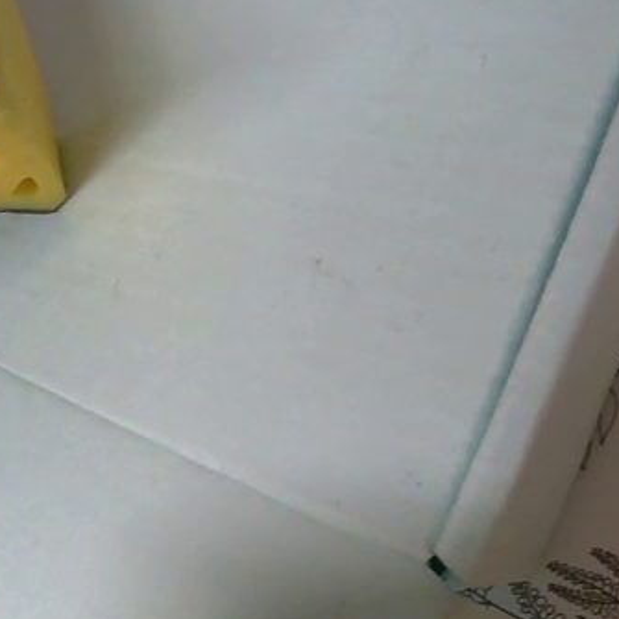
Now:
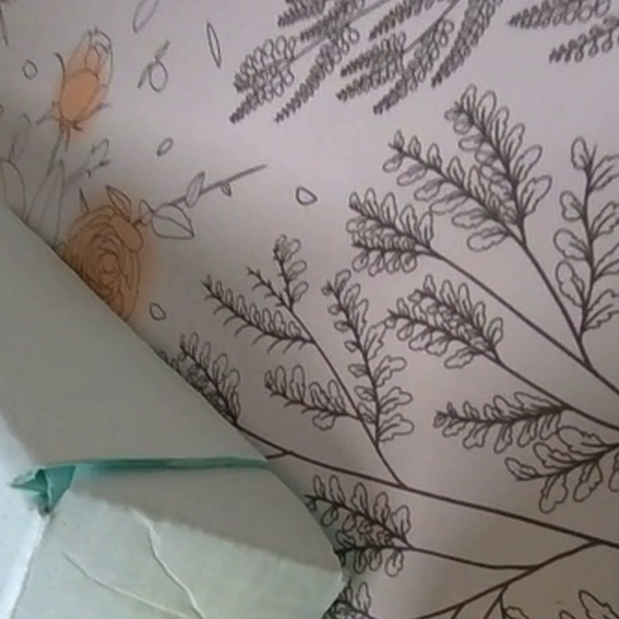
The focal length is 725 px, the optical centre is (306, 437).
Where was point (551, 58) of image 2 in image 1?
out of view
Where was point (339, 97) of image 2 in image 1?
out of view
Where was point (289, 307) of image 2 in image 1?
out of view
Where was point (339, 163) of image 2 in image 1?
out of view
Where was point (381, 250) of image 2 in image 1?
out of view
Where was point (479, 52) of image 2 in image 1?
out of view
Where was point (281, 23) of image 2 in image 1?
out of view
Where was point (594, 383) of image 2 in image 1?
out of view
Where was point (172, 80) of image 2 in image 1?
out of view
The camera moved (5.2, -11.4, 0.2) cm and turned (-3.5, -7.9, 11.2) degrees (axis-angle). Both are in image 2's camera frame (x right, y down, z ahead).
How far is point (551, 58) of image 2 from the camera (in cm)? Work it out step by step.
Same point in image 1: out of view, so can't triangulate
Depth: about 8.8 cm
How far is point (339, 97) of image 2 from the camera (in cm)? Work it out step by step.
Same point in image 1: out of view, so can't triangulate
Depth: about 10.7 cm
